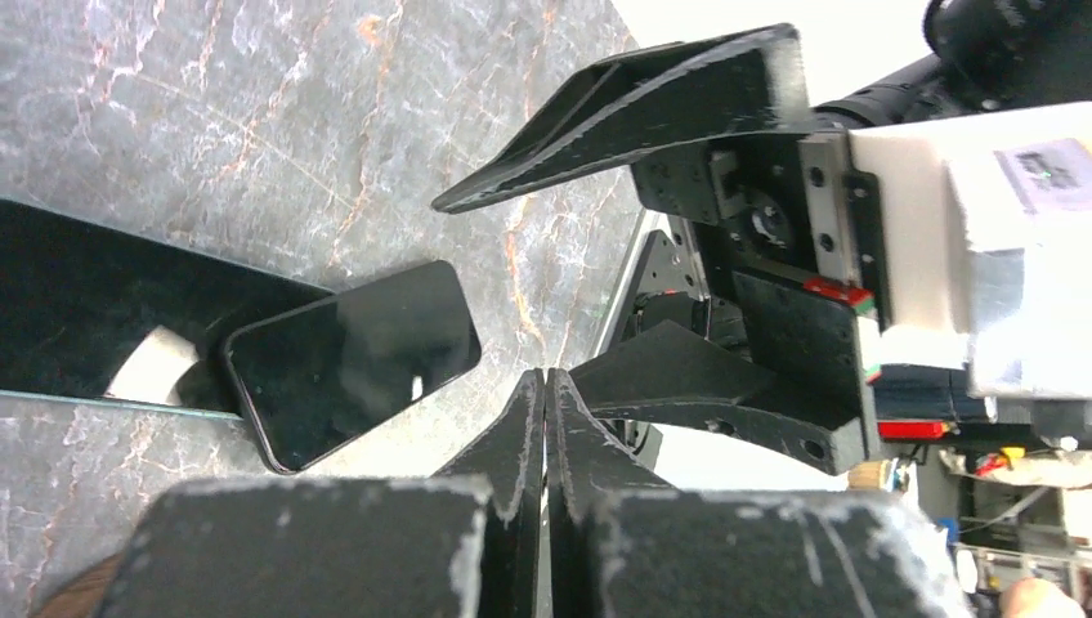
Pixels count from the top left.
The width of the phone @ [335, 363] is 7.1cm.
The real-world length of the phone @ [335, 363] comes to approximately 13.8cm.
